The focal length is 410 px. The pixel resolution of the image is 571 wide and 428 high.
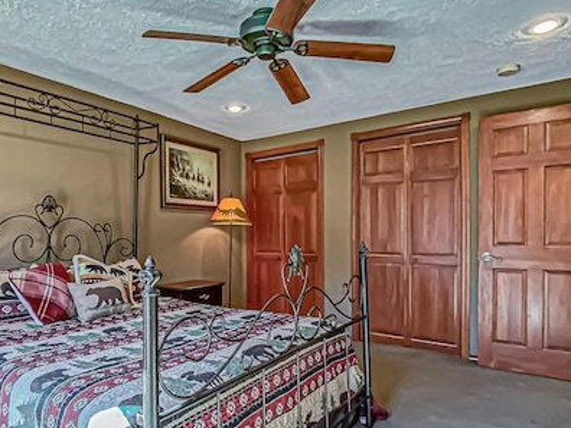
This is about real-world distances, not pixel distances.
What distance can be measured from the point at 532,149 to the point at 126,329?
3.58m

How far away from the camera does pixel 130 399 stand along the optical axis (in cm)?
126

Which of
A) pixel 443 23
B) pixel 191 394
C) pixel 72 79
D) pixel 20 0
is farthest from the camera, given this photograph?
pixel 72 79

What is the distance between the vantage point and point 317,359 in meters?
2.26

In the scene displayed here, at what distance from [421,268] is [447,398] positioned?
5.14 ft

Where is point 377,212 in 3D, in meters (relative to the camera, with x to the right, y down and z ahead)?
(0.98, 0.00, 4.68)

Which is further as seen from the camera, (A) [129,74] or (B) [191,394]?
(A) [129,74]

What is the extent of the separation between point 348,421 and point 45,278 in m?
2.11

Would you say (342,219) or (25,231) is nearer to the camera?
(25,231)

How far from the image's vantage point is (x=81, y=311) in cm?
241

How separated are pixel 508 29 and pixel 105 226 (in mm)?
3387

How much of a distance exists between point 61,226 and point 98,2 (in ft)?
6.04

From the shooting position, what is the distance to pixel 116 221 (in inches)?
146

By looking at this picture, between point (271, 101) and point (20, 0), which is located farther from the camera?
point (271, 101)

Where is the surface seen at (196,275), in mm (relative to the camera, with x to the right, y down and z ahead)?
(-1078, 749, 4751)

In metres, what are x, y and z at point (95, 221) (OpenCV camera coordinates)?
(-1.73, 0.07, 3.53)

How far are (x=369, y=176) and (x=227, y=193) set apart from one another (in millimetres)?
1791

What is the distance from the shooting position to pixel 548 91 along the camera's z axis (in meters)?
3.89

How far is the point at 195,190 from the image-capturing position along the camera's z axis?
4736mm

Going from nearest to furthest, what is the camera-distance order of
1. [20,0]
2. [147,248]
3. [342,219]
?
[20,0]
[147,248]
[342,219]

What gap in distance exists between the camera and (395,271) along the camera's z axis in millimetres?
4554

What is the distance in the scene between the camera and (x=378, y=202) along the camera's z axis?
468cm

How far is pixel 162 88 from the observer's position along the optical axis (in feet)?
11.7
